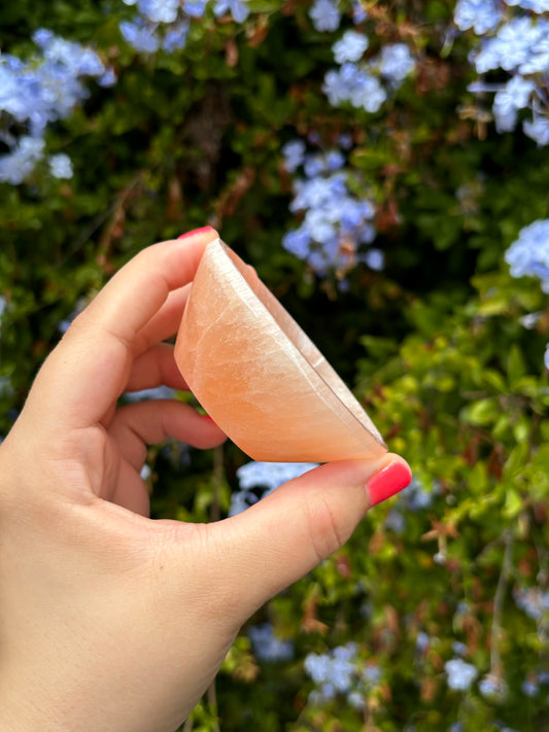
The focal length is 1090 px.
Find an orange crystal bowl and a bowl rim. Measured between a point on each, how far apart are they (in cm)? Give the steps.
Orange crystal bowl: at (264, 371), depth ≈ 29.7 cm
Bowl rim: at (293, 345), depth ≈ 29.6 cm
Difference in the image plane ≈ 1.0 cm
Depth difference = 29.7 - 29.6 = 0.1 cm
Distance = √(difference in the image plane² + depth difference²) = √(1.0² + 0.1²) = 1.0 cm
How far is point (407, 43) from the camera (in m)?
0.434
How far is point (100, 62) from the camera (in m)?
0.443
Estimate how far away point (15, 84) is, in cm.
43.7
